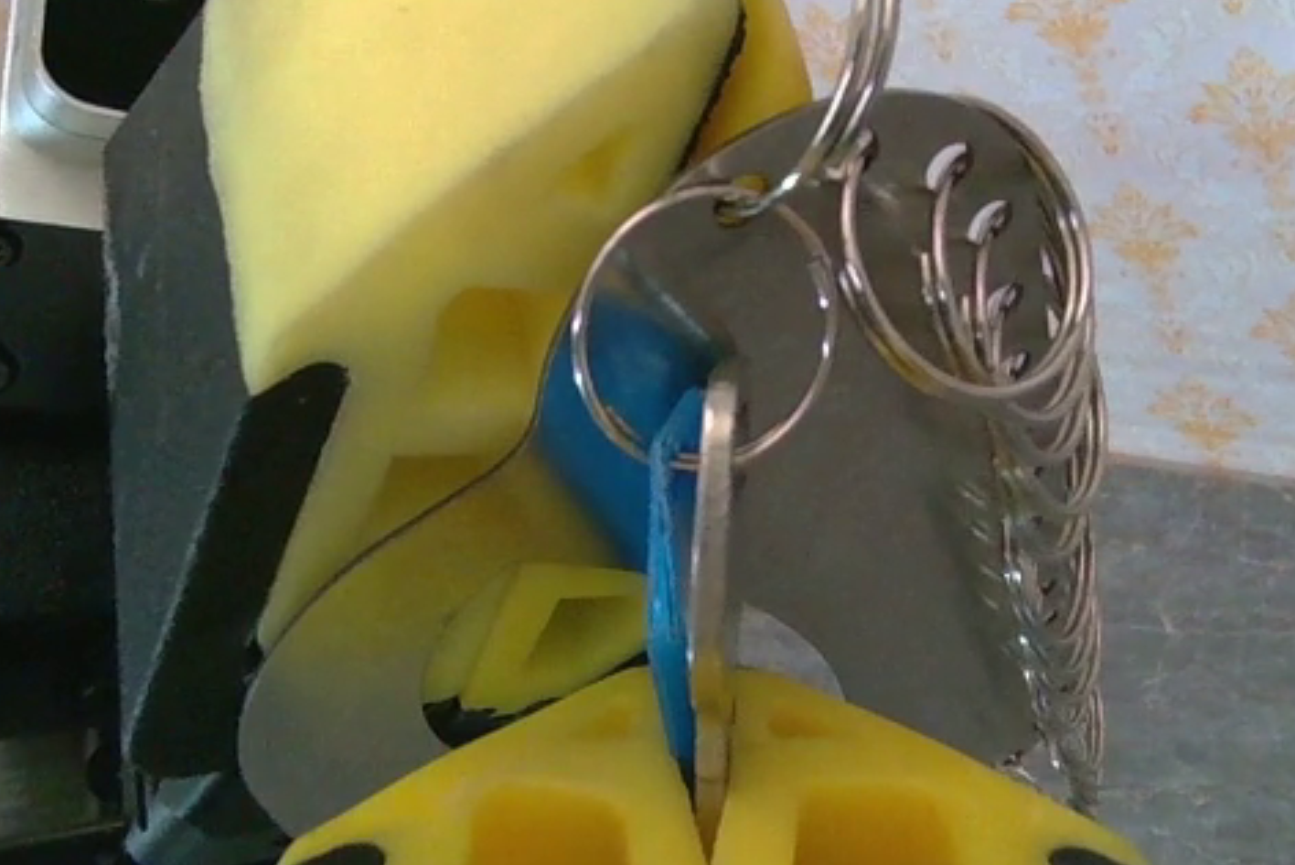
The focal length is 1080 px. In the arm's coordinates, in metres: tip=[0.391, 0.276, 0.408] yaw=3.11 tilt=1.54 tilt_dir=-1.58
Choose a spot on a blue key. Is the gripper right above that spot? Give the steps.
Blue key: at (615, 383)
Where the gripper would land: (717, 727)
Offset right in the picture ≈ 0.010 m (as if seen from straight overhead; perspective puts the point's pixel left of the landing spot)
Offset up in the picture ≈ 0.000 m
Picture right, in the arm's axes = (cos(yaw), sin(yaw)) = (cos(3.11), sin(3.11)) = (-1.000, 0.032)
Picture up, in the arm's axes = (-sin(yaw), cos(yaw)) = (-0.032, -1.000)
Move = offset right * picture right + offset up * picture up = 0.010 * (-1.000, 0.032) + 0.000 * (-0.032, -1.000) = (-0.010, 0.000) m
New position = tip + move = (0.391, 0.276) + (-0.010, 0.000) = (0.381, 0.276) m
Length of the move = sqrt((-0.010)^2 + 0.000^2) = 0.010 m
Lined up (within 0.02 m)? 0.010 < 0.02, so yes
